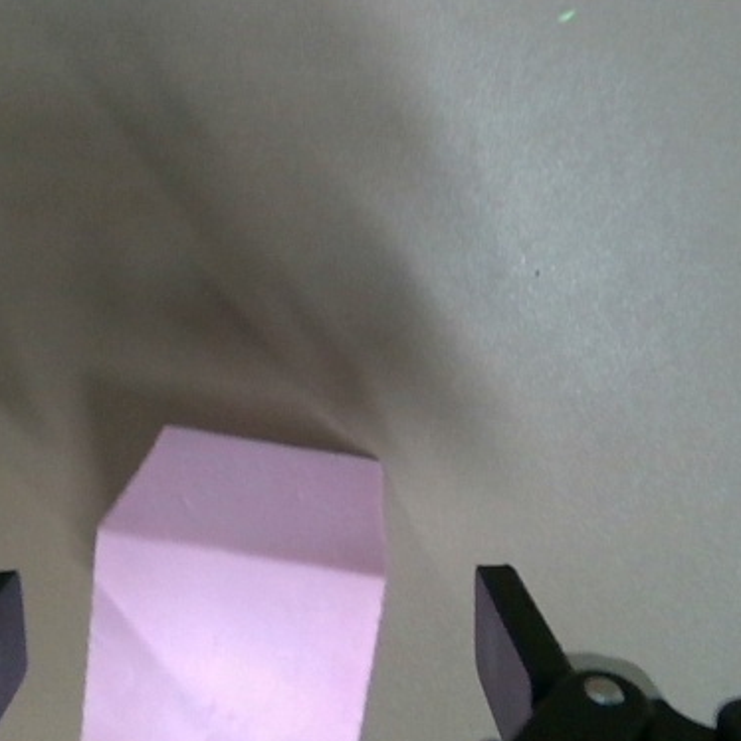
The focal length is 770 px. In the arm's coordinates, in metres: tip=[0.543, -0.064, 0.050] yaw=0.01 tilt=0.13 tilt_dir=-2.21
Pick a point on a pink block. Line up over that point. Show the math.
Pink block: pixel (236, 611)
Spot straight below the gripper: (251, 577)
Offset right in the image ≈ -0.002 m
Offset up in the image ≈ -0.005 m
Image right, in the arm's axes = (cos(yaw), sin(yaw)) = (cos(0.01), sin(0.01)) = (1.000, 0.010)
Image up, in the arm's axes = (-sin(yaw), cos(yaw)) = (-0.010, 1.000)
Move = offset right × image right + offset up × image up = -0.002 × (1.000, 0.010) + (-0.005) × (-0.010, 1.000) = (-0.002, -0.005) m
New position = tip + move = (0.543, -0.064) + (-0.002, -0.005) = (0.541, -0.069) m
Distance to move = √((-0.002)² + (-0.005)²) = 0.005 m
Lined up already (within 0.02 m)? 0.005 < 0.02, so yes
